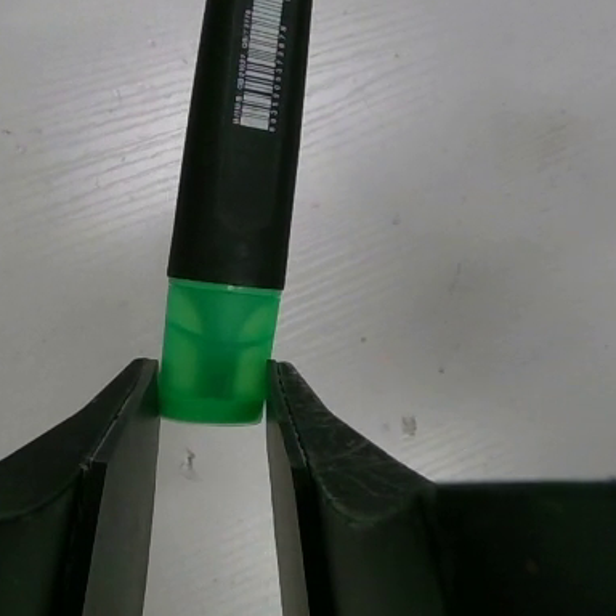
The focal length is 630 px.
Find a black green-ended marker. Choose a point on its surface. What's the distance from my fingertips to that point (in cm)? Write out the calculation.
Where the fingertips would meet: at (212, 372), depth ≈ 14.9 cm
Black green-ended marker: at (235, 207), depth ≈ 13.6 cm
Forward = object depth − fingertip depth = 13.6 − 14.9 = -1.3 cm
Right of the fingertips ≈ 0.5 cm
Down from the fingertips ≈ -3.7 cm
Distance = √(forward² + right² + down²) = √((-1.3)² + 0.5² + (-3.7)²) = 4.0 cm
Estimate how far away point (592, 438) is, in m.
0.27
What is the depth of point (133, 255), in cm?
23.8
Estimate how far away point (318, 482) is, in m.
0.07
